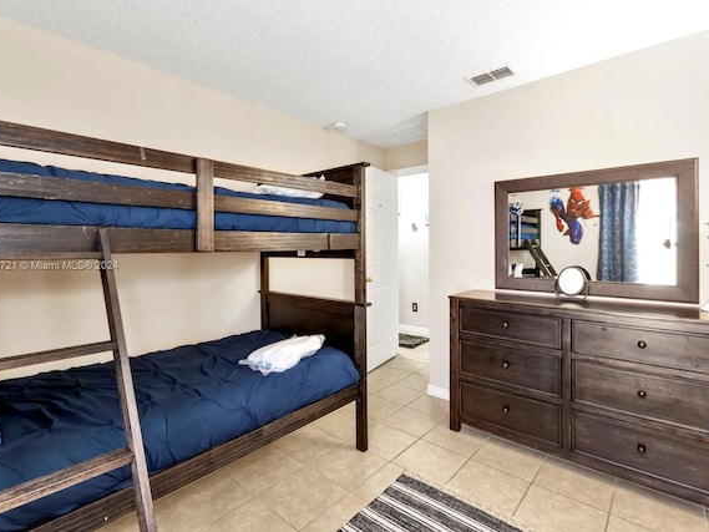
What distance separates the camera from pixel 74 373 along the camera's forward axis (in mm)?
2094

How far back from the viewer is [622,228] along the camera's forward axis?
231 centimetres

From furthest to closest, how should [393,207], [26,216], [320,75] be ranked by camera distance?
[393,207] → [320,75] → [26,216]

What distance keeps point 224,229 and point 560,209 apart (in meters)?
2.24

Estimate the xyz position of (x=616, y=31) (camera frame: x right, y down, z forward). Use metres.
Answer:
(1.49, -1.33, 2.03)

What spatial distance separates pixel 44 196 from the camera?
1.29 metres

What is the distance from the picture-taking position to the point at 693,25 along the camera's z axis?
1974 mm

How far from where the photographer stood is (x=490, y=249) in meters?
2.87

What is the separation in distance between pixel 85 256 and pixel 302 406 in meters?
1.31

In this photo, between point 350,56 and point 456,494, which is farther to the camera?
point 350,56

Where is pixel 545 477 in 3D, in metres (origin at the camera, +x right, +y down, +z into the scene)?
(1.10, 1.23, 2.07)

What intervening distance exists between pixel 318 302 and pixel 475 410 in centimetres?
134

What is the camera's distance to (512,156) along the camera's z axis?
9.04ft

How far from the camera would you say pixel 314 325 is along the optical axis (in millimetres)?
2675

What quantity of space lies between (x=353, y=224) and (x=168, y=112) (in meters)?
1.57

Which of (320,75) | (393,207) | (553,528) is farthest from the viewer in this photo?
(393,207)

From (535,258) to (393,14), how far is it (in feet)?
6.11

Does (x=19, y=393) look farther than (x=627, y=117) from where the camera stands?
No

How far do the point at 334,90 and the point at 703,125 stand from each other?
92.7 inches

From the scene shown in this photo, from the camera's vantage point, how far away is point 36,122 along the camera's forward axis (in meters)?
2.10

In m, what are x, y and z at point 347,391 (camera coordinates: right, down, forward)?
(-0.05, 0.82, 2.36)

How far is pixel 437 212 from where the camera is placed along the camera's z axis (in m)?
3.18
